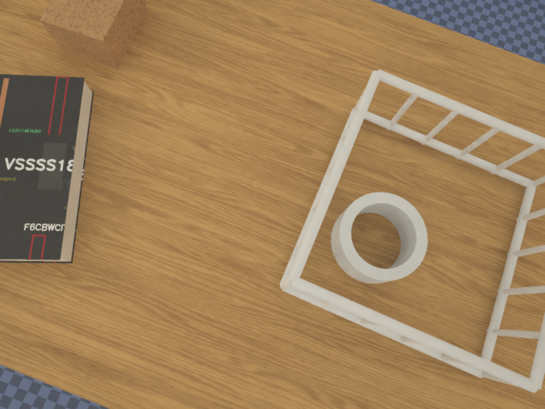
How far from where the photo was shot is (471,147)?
0.516 meters

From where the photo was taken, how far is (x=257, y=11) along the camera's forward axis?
1.934 ft

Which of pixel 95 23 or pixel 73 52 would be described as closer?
pixel 95 23

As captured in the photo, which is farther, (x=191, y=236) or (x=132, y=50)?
(x=132, y=50)

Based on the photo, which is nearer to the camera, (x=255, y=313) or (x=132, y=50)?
(x=255, y=313)

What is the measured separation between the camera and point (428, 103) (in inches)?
22.50

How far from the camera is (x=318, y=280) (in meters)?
0.500

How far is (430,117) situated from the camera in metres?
0.566

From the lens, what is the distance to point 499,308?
495mm

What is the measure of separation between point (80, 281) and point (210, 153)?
0.218 metres

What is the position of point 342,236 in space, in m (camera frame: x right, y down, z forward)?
(0.079, 0.036, 0.466)

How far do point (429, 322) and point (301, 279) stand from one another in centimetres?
20.0

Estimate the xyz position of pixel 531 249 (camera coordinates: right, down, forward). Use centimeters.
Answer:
(30.1, 5.3, 48.1)

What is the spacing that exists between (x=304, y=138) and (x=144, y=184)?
214 millimetres

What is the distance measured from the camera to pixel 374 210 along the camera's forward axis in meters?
0.517

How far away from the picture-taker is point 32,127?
48.7cm

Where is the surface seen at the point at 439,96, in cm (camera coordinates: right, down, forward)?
(18.6, -12.0, 45.9)

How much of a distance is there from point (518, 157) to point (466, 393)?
0.286 metres

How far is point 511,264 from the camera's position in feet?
1.671

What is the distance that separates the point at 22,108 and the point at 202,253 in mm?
275

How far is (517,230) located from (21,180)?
1.972 ft
